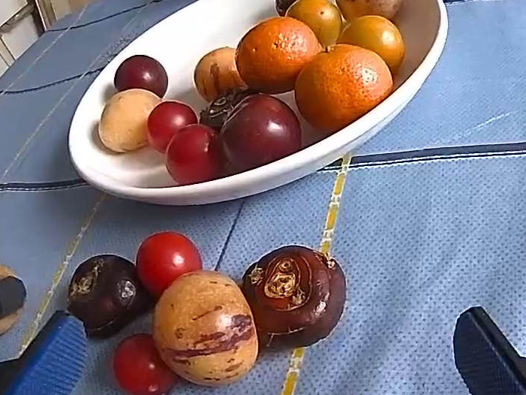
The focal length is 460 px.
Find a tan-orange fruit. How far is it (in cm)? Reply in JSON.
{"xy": [345, 79], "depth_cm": 20.3}
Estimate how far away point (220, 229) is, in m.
0.231
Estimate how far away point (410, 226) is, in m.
0.193
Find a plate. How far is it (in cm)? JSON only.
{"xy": [220, 19], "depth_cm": 37.8}
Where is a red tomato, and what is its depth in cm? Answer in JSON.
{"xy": [166, 256], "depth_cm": 19.4}
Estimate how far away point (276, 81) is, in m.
0.237
